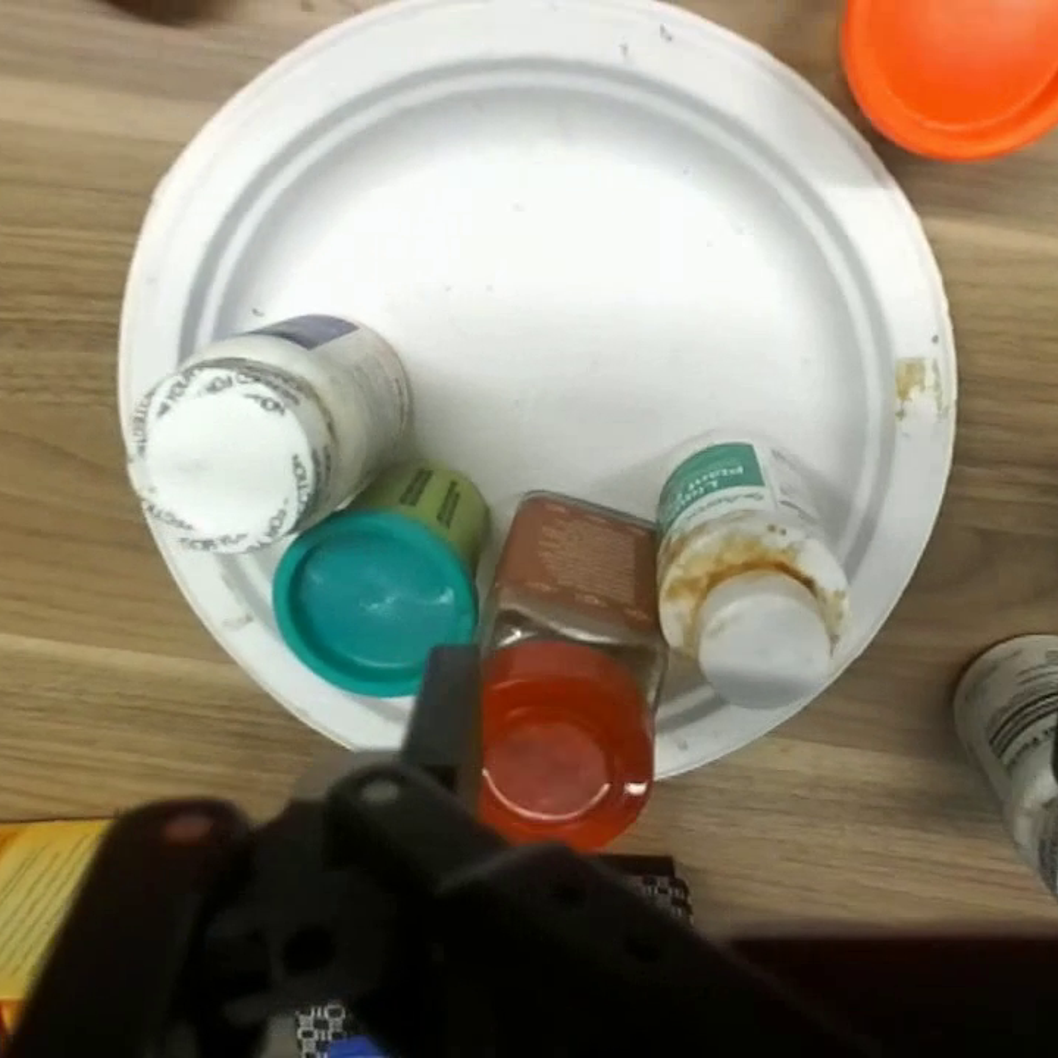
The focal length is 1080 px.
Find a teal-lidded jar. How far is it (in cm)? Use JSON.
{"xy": [372, 585], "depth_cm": 26.4}
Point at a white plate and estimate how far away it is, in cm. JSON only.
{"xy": [537, 181], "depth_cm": 27.5}
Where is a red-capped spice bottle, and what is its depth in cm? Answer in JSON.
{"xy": [575, 641], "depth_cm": 22.9}
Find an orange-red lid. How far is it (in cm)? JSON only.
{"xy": [967, 68], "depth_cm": 21.6}
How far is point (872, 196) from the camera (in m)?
0.252
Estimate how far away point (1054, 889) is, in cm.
25.2
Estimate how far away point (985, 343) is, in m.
0.286
